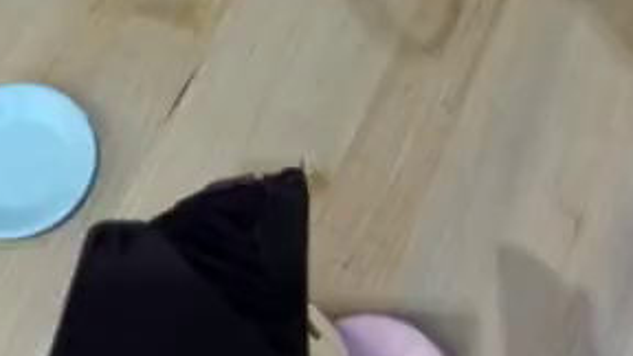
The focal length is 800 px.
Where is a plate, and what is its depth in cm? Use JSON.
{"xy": [16, 143], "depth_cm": 40.1}
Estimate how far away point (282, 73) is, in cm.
42.1
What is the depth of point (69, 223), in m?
0.39
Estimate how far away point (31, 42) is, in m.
0.42
